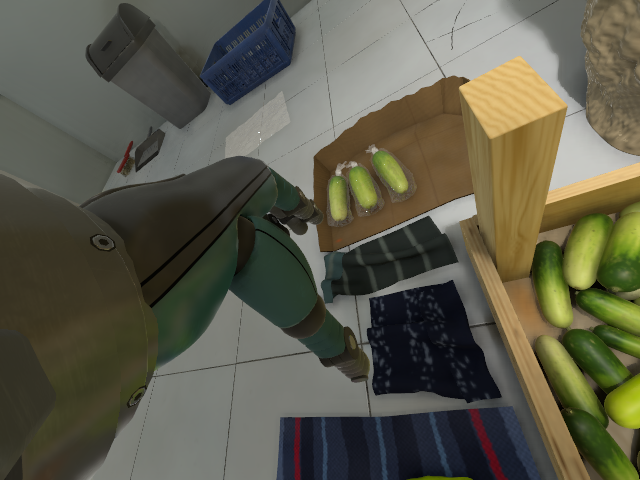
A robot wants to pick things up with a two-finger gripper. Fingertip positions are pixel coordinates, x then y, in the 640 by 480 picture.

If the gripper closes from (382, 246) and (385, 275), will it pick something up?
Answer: Yes

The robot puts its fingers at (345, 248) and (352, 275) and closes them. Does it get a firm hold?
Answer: Yes

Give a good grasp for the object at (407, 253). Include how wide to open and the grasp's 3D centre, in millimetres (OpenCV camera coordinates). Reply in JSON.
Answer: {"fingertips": [[376, 251], [382, 271]], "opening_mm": 43, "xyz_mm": [111, 40, 488]}

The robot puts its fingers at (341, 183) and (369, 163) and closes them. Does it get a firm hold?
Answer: No

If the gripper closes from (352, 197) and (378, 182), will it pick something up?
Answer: Yes

